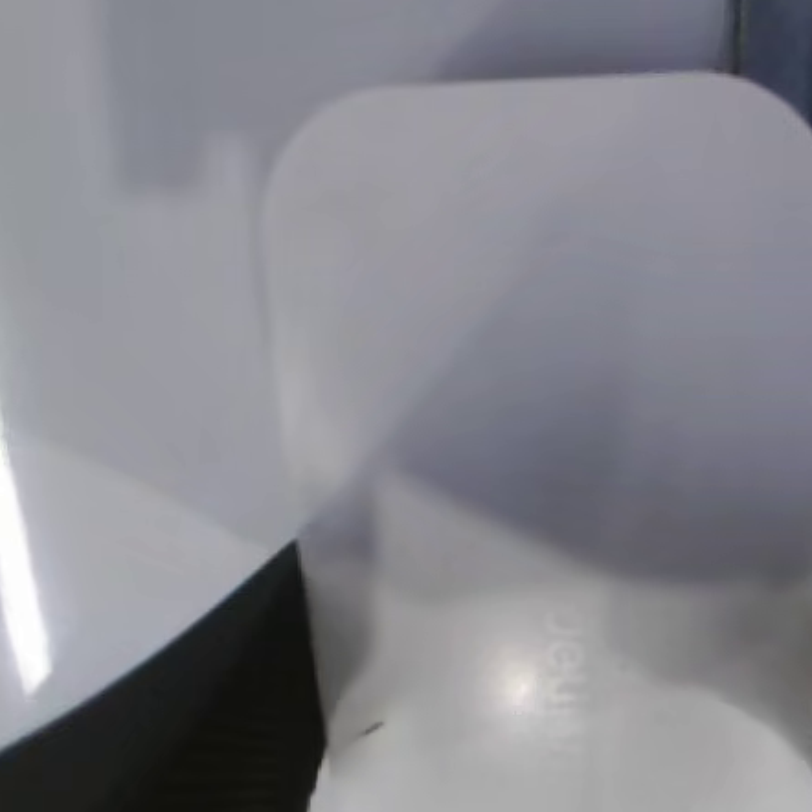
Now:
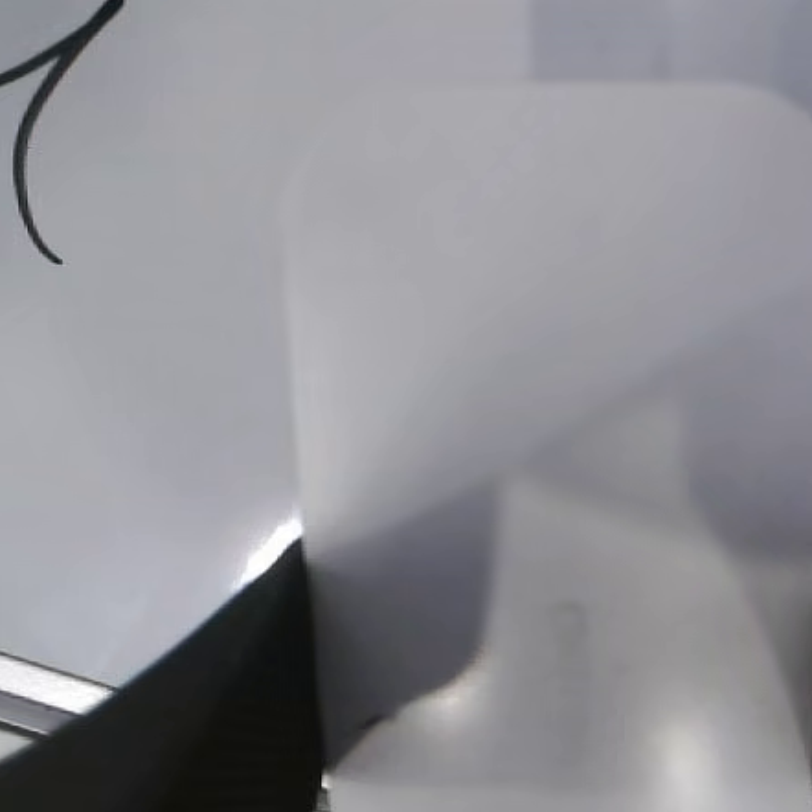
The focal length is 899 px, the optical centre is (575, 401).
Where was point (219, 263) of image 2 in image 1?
out of view
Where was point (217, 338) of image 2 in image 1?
out of view
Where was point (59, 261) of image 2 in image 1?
out of view
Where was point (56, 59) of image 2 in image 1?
out of view
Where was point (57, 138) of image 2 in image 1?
out of view
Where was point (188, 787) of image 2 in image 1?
on the gripper
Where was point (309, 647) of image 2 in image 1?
on the gripper
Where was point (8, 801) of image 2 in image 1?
on the gripper
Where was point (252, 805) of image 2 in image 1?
on the gripper
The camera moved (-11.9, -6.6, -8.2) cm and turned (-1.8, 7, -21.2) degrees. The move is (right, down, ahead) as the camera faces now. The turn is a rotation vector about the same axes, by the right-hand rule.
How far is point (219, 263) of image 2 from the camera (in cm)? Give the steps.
Same point in image 1: out of view, so can't triangulate
Depth by eye ≈ 17.6 cm
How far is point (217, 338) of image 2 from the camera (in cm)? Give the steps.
Same point in image 1: out of view, so can't triangulate
Depth by eye ≈ 18.2 cm
